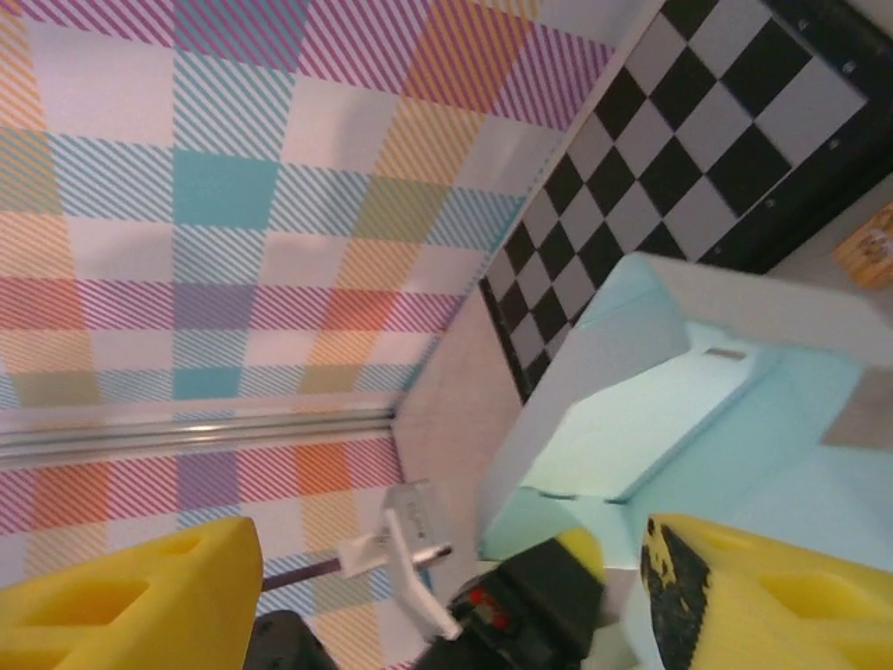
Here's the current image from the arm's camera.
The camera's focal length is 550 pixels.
Would a rightward motion of the gripper carry it away from the checkerboard at (727, 122)? Answer yes or no.
Answer: No.
Move the paper box at (692, 391), not the camera: which way, horizontally, gets it centred in the image?
Answer: Left.
On the screen, to get to the paper box at (692, 391), which vertical direction does the checkerboard at (727, 122) need to take?
Answer: Down.
